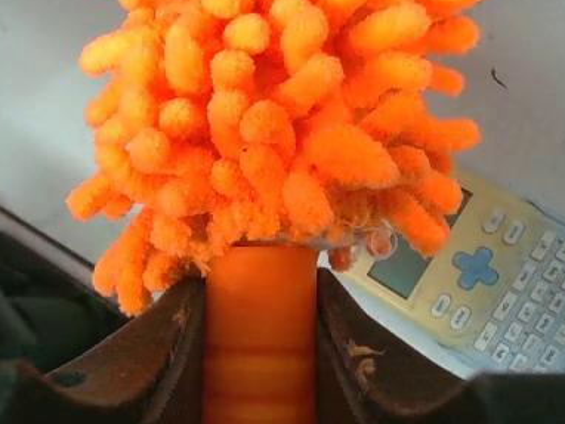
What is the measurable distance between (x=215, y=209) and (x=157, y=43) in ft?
0.115

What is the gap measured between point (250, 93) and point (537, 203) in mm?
214

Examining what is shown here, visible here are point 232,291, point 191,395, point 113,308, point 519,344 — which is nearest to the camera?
point 191,395

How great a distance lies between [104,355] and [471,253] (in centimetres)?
22.0

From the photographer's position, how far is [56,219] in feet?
1.209

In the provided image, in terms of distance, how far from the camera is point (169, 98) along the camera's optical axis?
0.373 feet

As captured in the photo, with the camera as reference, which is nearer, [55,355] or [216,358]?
[216,358]

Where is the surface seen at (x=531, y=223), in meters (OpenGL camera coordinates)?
(0.113, -0.005, -0.268)

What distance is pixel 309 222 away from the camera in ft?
0.345

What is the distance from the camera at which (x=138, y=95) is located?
0.110 metres

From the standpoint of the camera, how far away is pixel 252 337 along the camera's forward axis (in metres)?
0.112

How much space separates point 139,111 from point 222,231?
0.090 feet

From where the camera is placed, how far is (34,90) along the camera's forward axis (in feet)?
1.268

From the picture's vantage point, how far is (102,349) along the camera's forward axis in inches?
3.52

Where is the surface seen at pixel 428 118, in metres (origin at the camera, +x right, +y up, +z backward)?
(0.030, 0.019, -0.120)

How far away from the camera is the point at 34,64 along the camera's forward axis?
0.389 m

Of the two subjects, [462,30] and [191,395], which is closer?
[191,395]

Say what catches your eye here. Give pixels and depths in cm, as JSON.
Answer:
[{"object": "calculator", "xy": [539, 277], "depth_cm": 26.4}]
